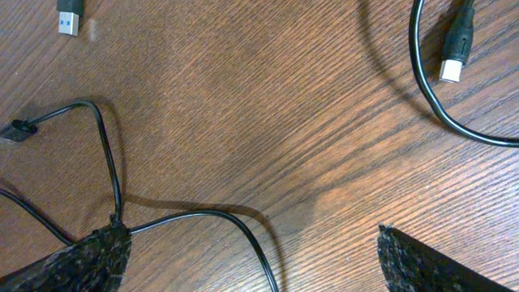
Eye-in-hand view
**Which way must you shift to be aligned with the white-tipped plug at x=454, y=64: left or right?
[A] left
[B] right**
[B]

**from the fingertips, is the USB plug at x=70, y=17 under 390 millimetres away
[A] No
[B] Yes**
[B]

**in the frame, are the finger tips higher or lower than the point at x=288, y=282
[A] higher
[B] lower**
[A]

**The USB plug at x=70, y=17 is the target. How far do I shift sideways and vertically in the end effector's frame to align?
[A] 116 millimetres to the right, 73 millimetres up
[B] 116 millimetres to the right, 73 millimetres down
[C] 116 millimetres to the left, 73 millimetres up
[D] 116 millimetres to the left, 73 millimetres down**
[C]

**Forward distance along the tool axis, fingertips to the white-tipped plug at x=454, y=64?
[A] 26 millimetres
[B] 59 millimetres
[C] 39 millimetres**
[C]

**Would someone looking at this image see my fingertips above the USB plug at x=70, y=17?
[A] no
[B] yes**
[A]

